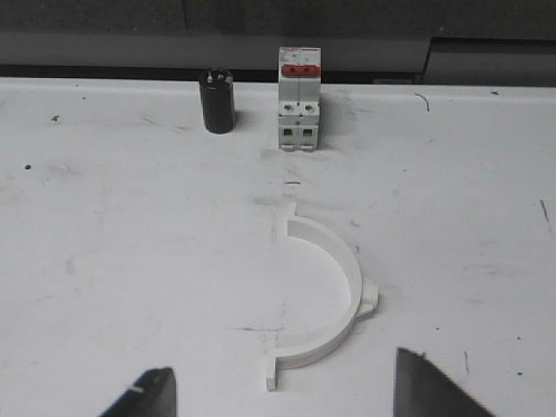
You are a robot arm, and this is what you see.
Gripper-view vertical move to the black cylinder at (216, 80) - up
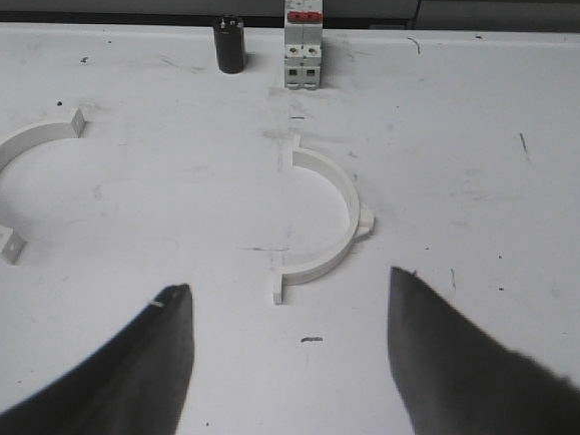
Gripper-view vertical move to the breaker at (304, 9) - up
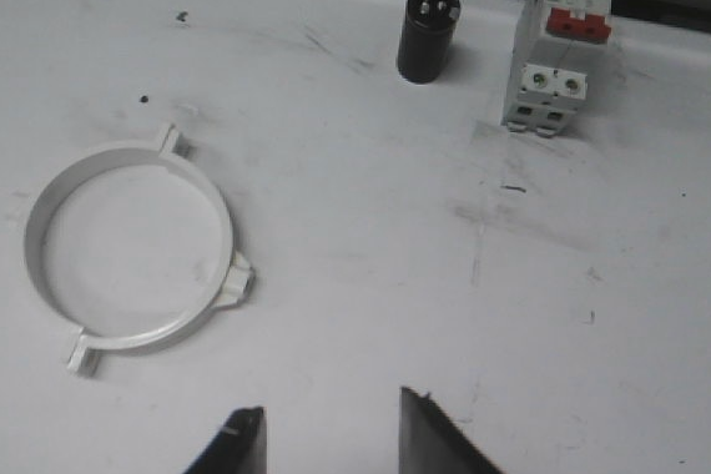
Gripper-view vertical move to the black cylinder at (434, 35) - up
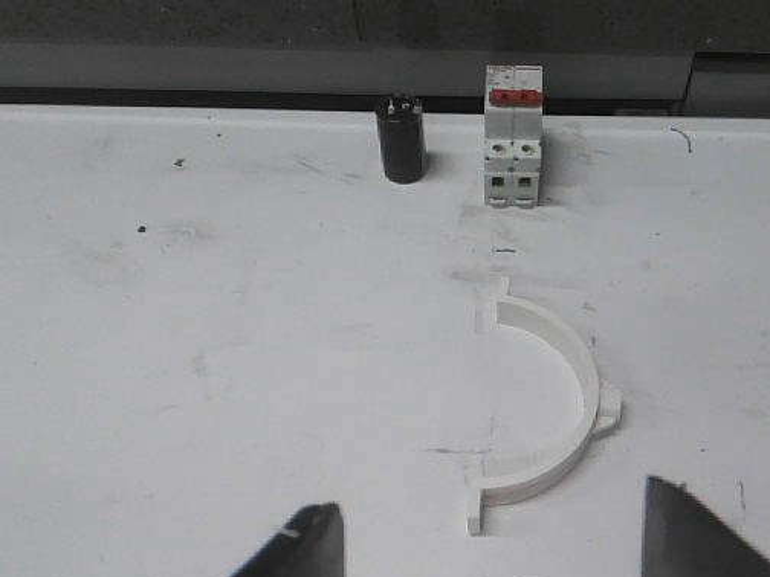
Gripper-view vertical move to the breaker at (514, 87) - up
